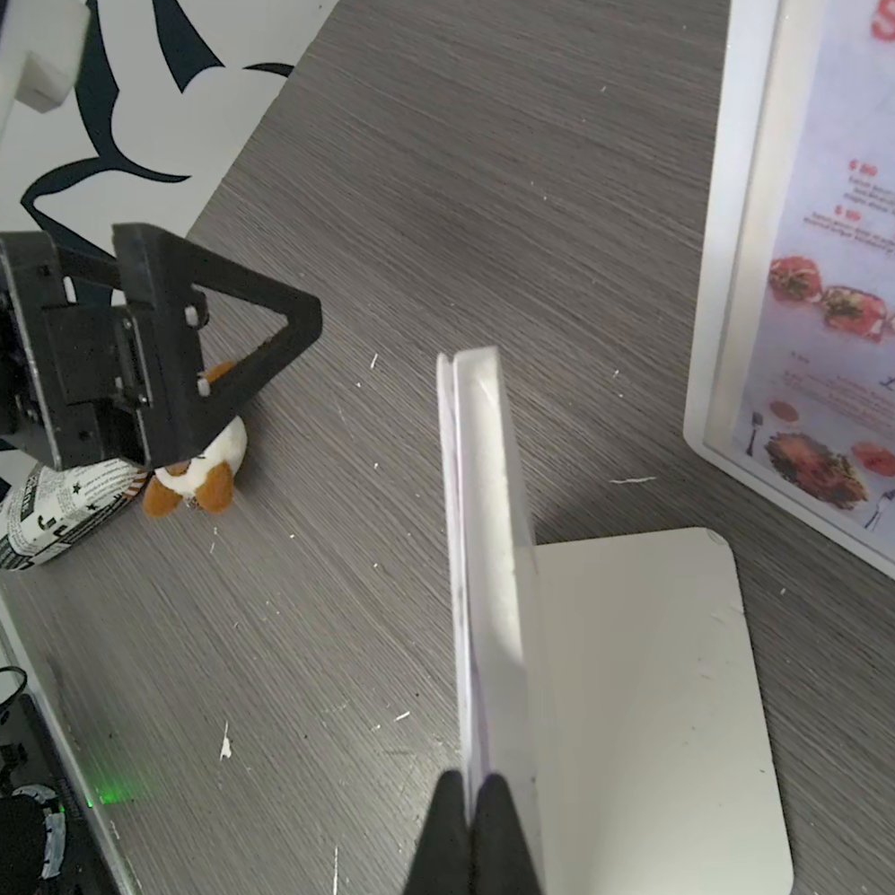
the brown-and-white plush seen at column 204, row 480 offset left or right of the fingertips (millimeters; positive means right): -189
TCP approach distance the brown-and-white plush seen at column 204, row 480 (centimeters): 28.0
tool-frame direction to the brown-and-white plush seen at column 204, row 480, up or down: down
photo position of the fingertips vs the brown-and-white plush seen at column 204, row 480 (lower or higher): lower
